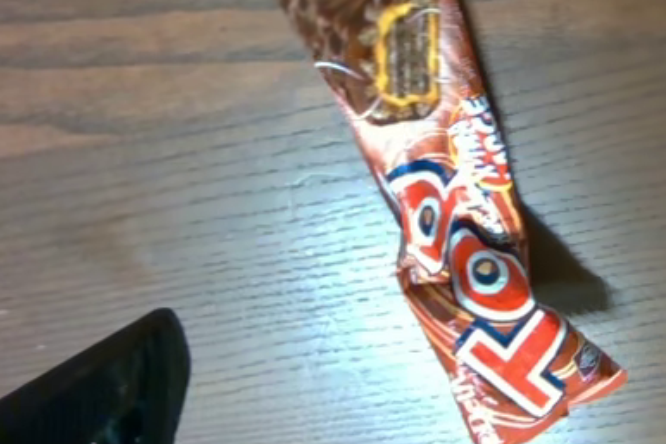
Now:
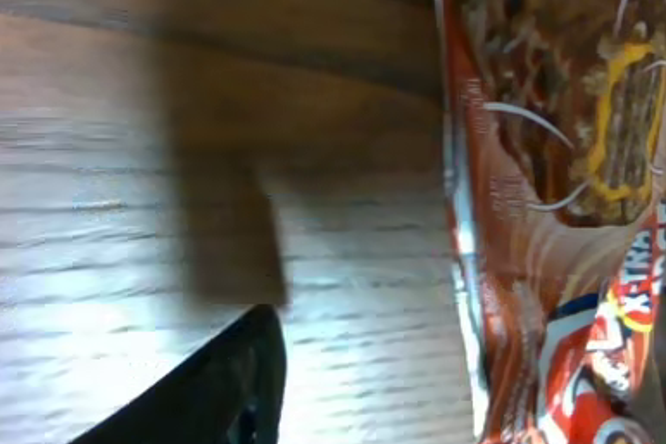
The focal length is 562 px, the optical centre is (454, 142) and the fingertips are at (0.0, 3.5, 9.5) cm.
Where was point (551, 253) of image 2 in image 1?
[373, 144]
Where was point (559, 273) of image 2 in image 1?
[381, 157]
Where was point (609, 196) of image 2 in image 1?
[400, 103]
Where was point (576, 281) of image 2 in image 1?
[392, 160]
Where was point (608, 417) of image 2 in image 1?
[479, 249]
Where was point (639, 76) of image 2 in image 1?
[407, 24]
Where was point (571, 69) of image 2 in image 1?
[349, 33]
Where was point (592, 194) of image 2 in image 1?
[386, 104]
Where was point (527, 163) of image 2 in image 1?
[342, 93]
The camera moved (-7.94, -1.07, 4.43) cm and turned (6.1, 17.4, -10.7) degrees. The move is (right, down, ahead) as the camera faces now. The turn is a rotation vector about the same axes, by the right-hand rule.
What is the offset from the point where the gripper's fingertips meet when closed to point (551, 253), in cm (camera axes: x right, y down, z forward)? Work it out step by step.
Match in image 1: (373, 144)
Lens distortion: small
With the camera's turn undone = (373, 144) rotated by (-6.1, -17.4, 10.7) degrees = (180, 174)
Disparity in x = 180 − 551 = -371 px
Pixels from centre = 180 − 454 = -274 px
Depth = (focal length × move right − pixels from centre × move ahead) / disparity = (562 × (-7.94) − (-274) × 4.43) / (-371) = (-4462.28 − (-1213.82)) / (-371) = -3248.46 / (-371) = 8.8 cm
Right of the camera = (x − centre x) × depth / focal length = (551 − 454) × 8.8 / 562 = 1.5 cm
Down from the camera = (y − centre y) × depth / focal length = (253 − 142) × 8.8 / 562 = 1.7 cm
Offset = (right, down, depth) − fingertips = (1.5, 1.7, 8.8) − (0.0, 3.5, 9.5) = (1.5, -1.8, -0.7) cm
Between the fingers? no
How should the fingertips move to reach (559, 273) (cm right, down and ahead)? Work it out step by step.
Match in image 1: (381, 157)
Lens distortion: small
With the camera's turn undone = (381, 157) rotated by (-6.1, -17.4, 10.7) degrees = (186, 189)
Disparity in x = 186 − 559 = -373 px
Pixels from centre = 186 − 454 = -268 px
Depth = (focal length × move right − pixels from centre × move ahead) / disparity = (562 × (-7.94) − (-268) × 4.43) / (-373) = (-4462.28 − (-1187.24)) / (-373) = -3275.04 / (-373) = 8.8 cm
Right of the camera = (x − centre x) × depth / focal length = (559 − 454) × 8.8 / 562 = 1.6 cm
Down from the camera = (y − centre y) × depth / focal length = (273 − 142) × 8.8 / 562 = 2.1 cm
Offset = (right, down, depth) − fingertips = (1.6, 2.1, 8.8) − (0.0, 3.5, 9.5) = (1.6, -1.4, -0.7) cm
Between the fingers? maybe
